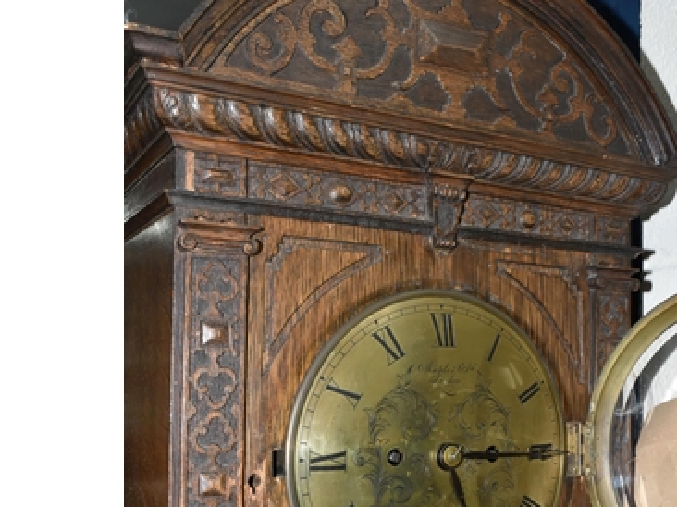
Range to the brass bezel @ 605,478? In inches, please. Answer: 44.2 inches
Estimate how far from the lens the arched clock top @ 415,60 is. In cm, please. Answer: 128.7 centimeters
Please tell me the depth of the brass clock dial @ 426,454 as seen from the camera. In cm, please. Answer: 127.9 centimeters
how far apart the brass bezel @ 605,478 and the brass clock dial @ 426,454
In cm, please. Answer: 21.8 centimeters
